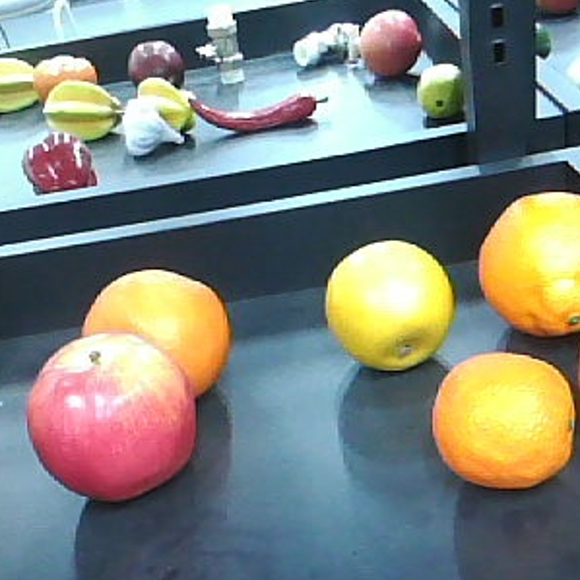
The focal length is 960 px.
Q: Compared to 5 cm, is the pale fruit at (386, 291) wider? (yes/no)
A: yes
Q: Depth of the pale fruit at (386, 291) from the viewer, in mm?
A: 600
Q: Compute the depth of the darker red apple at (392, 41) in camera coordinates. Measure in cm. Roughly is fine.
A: 122
